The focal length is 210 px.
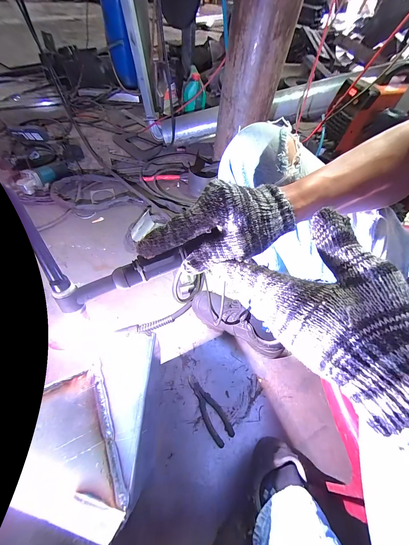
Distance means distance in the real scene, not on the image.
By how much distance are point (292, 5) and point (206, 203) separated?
85.7 centimetres

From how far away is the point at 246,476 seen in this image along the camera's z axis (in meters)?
0.48

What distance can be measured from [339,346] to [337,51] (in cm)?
241.0

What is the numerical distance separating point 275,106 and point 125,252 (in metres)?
1.02

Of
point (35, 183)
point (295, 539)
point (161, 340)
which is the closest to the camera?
point (295, 539)

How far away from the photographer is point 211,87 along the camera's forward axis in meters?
1.31

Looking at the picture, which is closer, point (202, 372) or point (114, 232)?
point (202, 372)

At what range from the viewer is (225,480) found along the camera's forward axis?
0.47 meters

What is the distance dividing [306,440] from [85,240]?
938mm

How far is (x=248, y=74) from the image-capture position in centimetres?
74.2

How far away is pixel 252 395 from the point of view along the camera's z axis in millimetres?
564

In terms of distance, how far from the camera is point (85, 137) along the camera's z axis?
1.29 meters

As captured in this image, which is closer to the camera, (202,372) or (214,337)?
(202,372)

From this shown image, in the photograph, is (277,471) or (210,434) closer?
(277,471)

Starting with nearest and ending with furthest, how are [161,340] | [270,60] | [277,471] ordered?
1. [277,471]
2. [161,340]
3. [270,60]

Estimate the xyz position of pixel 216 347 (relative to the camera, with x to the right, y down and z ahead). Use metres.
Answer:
(0.037, 0.224, 0.627)

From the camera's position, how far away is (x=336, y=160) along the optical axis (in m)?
0.30

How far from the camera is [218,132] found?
94.7 centimetres

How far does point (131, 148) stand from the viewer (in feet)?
4.10

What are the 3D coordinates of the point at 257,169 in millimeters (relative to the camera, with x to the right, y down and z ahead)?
(83, -161, 327)

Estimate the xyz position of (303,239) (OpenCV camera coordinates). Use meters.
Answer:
(0.164, -0.055, 0.348)

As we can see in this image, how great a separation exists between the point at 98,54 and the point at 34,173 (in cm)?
189.8

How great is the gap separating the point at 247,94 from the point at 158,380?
102.3 cm
